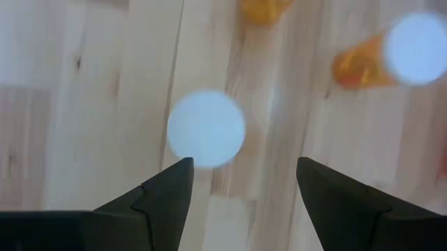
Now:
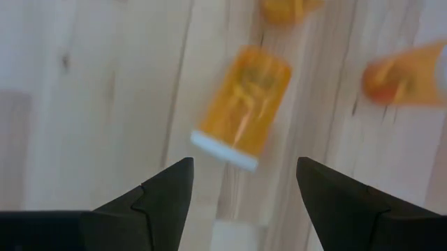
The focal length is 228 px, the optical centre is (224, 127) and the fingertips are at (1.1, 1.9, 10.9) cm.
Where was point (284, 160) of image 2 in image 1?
[268, 143]
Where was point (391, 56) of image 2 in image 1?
[354, 46]
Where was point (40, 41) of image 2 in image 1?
[57, 45]
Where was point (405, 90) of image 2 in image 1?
[369, 76]
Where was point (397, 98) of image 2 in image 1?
[363, 82]
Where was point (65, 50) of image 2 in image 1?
[77, 52]
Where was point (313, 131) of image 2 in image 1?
[292, 117]
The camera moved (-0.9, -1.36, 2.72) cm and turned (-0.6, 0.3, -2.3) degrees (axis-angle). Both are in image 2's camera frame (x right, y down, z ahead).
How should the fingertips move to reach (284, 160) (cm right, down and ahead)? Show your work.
In image 1: (268, 143)
Lens distortion: small
With the camera's turn undone = (268, 143) rotated by (0.6, -0.3, 2.3) degrees = (266, 142)
Shift in x = 266 - 284 = -18 px
Pixels from centre = 266 - 224 = 42 px
Depth = (focal length · move right - pixels from centre · move ahead) / shift = (228 · (-0.9) - 42 · 2.72) / (-18) = (-205.2 - 114.24) / (-18) = -319.44 / (-18) = 17.7 cm
Right of the camera = (x - centre x) · depth / focal length = (284 - 224) · 17.7 / 228 = 4.7 cm
Down from the camera = (y - centre y) · depth / focal length = (160 - 127) · 17.7 / 228 = 2.6 cm
Offset = (right, down, depth) - fingertips = (4.7, 2.6, 17.7) - (1.1, 1.9, 10.9) = (3.6, 0.7, 6.8) cm
If I closed now, would that point be between the fingertips? no
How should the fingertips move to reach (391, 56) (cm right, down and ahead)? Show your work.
In image 1: (354, 46)
Lens distortion: small
With the camera's turn undone = (354, 46) rotated by (0.6, -0.3, 2.3) degrees = (356, 49)
Shift in x = 356 - 391 = -35 px
Pixels from centre = 356 - 224 = 132 px
Depth = (focal length · move right - pixels from centre · move ahead) / shift = (228 · (-0.9) - 132 · 2.72) / (-35) = (-205.2 - 359.04) / (-35) = -564.24 / (-35) = 16.1 cm
Right of the camera = (x - centre x) · depth / focal length = (391 - 224) · 16.1 / 228 = 11.8 cm
Down from the camera = (y - centre y) · depth / focal length = (56 - 127) · 16.1 / 228 = -5.0 cm
Offset = (right, down, depth) - fingertips = (11.8, -5.0, 16.1) - (1.1, 1.9, 10.9) = (10.7, -6.9, 5.2) cm
If I closed now, would that point be between the fingertips? no
